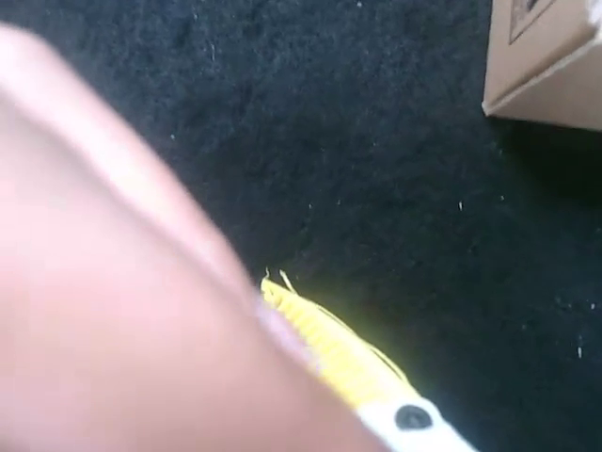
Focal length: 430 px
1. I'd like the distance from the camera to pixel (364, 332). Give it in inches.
5.5
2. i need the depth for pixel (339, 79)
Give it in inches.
5.9
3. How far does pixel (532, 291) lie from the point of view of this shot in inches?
5.6
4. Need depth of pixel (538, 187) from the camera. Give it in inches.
5.7
